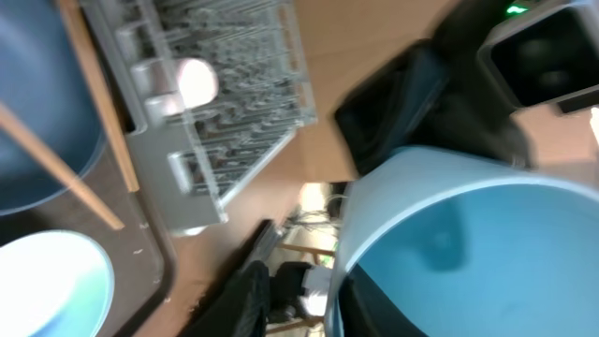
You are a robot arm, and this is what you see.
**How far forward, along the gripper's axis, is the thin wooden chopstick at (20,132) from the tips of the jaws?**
0.168m.

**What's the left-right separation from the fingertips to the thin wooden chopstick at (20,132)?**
Left 0.235m.

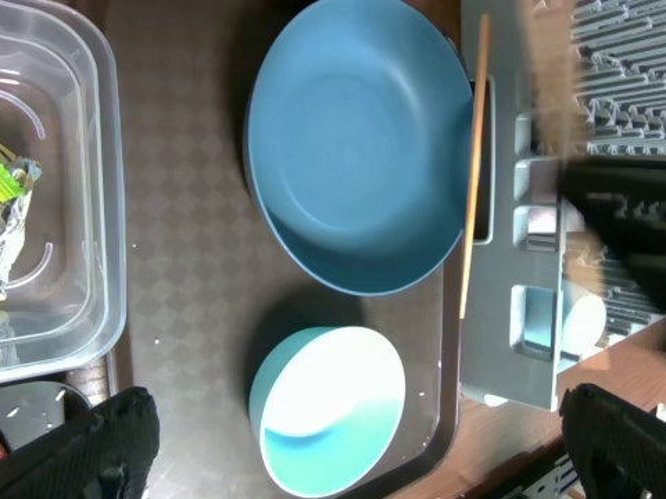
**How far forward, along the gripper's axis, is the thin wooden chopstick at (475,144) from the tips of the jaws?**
0.279m.

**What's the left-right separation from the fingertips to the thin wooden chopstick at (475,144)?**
Right 0.092m.

